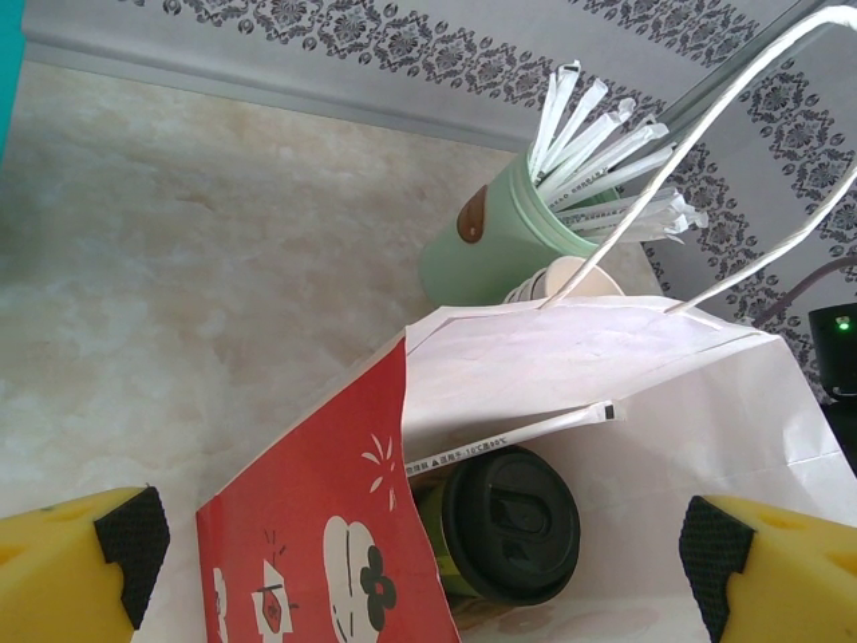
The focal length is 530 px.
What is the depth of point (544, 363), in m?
0.233
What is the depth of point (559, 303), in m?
0.170
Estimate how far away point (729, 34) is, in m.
0.646
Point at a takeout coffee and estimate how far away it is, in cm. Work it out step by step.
Location: (501, 525)
Opposite edges: (479, 456), (530, 604)
Apparent size = √((530 - 479)² + (604 - 456)²) = 157 px
Physical size ≈ 8.1 cm
Depth = focal length · physical size / apparent size = 530 · 8.1 / 157 = 27.3 cm
